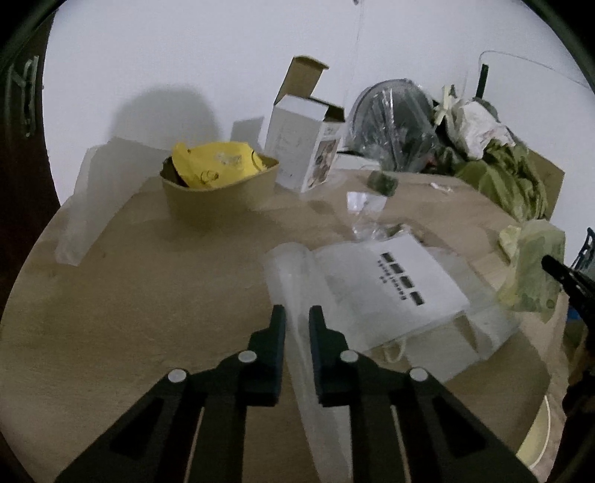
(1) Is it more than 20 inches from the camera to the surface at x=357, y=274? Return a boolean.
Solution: false
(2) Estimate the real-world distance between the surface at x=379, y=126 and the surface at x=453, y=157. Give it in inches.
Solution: roughly 15.2 inches
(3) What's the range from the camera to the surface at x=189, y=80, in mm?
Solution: roughly 403 millimetres
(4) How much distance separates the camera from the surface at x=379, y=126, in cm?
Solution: roughly 69.8 centimetres
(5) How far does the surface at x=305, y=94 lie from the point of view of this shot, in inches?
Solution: roughly 13.3 inches
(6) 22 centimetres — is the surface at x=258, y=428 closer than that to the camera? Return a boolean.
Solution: true
